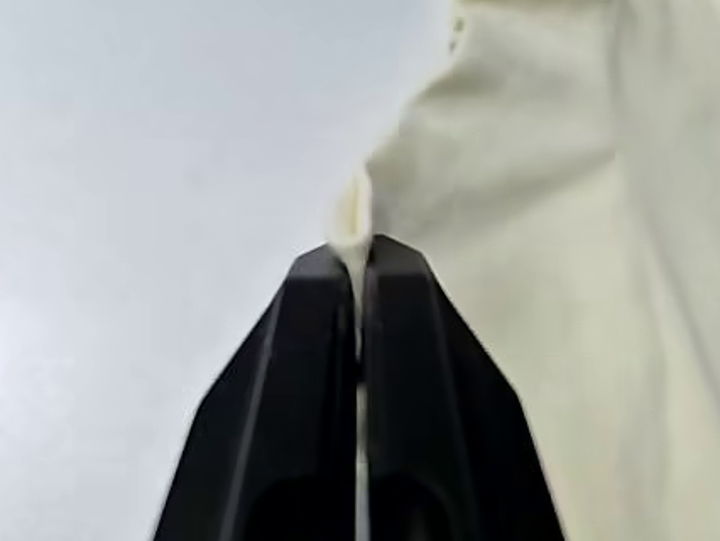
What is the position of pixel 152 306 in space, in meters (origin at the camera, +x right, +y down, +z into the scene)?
(-0.044, 0.008, 0.113)

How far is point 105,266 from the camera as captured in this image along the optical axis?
11.5 cm

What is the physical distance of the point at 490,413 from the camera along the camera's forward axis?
60mm

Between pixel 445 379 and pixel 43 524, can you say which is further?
pixel 43 524

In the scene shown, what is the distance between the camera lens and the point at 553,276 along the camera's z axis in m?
0.129

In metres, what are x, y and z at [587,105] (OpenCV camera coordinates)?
(0.071, -0.051, 0.152)

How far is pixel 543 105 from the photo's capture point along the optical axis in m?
0.145

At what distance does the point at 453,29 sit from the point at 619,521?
131mm

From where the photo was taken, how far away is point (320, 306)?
0.071 metres

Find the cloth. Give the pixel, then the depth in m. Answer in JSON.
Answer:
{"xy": [352, 210], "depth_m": 0.114}

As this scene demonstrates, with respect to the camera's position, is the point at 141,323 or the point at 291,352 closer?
the point at 291,352

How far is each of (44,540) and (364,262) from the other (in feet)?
0.250

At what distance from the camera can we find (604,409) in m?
0.116

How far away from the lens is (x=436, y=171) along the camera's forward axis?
121 mm

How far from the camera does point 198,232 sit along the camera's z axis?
4.70 inches

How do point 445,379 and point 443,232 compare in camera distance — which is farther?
point 443,232

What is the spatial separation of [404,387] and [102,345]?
7.5 cm

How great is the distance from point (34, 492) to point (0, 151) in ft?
0.237
